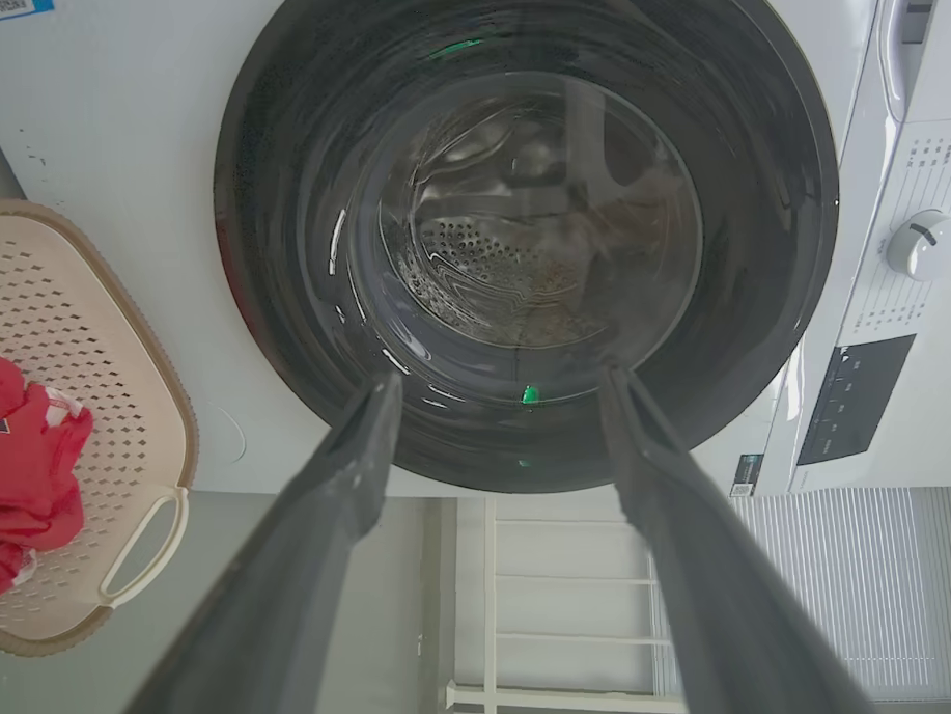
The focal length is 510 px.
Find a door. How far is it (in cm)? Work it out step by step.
Pixel: (781, 234)
Edges: (219, 243), (833, 243)
Apparent size = 833 - 219 = 614 px
Real size ~ 49.5 cm
Distance = focal length * real size / apparent size = 510 * 49.5 / 614 = 41.1 cm
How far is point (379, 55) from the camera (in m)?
0.355
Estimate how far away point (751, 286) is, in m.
0.424
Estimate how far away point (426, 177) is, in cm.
47.5
